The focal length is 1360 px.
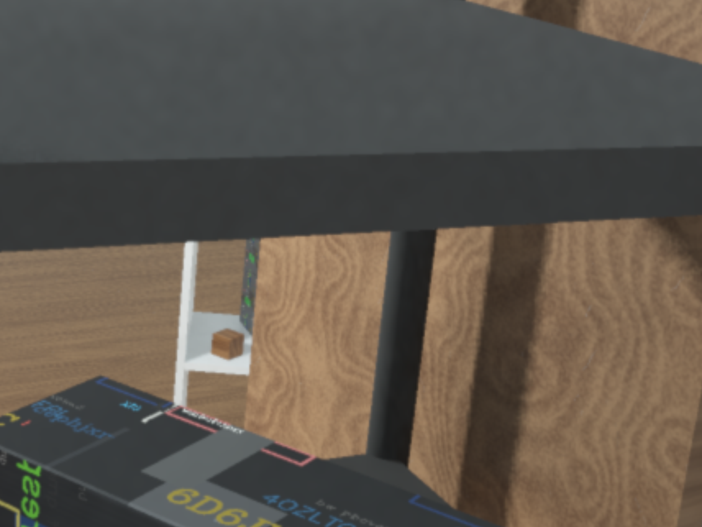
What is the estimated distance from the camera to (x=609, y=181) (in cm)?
30.2

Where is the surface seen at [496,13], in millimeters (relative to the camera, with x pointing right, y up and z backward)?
(55, 95, -518)

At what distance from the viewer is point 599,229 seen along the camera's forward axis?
1.803ft

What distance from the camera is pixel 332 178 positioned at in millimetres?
268

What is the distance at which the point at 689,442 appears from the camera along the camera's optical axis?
52.4 cm

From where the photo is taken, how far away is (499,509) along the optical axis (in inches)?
24.28

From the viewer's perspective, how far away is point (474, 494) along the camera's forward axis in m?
0.63

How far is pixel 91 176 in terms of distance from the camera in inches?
9.60

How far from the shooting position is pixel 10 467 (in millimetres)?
434

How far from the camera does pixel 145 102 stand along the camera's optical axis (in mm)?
297
